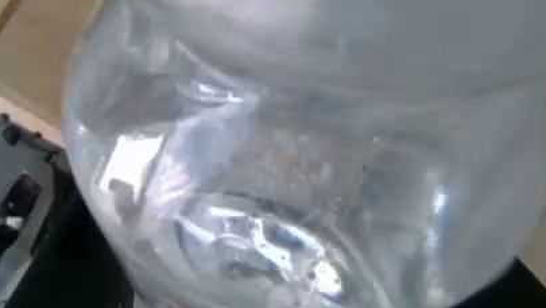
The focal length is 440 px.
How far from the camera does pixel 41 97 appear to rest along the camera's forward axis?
0.783 meters

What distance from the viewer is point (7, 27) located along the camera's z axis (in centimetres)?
70.3

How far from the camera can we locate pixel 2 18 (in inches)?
27.32

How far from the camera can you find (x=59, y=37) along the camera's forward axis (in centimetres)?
78.0

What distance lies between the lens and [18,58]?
731 millimetres
